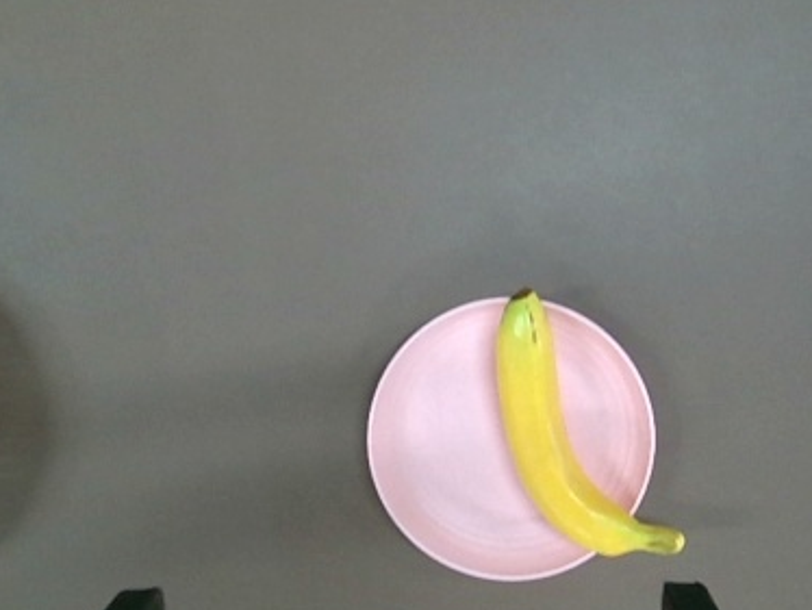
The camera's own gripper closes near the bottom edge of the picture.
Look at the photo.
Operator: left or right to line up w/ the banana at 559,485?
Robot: Right.
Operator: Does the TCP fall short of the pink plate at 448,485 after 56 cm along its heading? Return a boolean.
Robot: False
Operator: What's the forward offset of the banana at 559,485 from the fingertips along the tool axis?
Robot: 397 mm.
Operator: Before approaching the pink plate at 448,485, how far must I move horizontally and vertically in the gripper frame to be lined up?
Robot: Left by 1 mm, down by 125 mm.
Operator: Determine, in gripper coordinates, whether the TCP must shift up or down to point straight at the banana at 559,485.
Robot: Down.
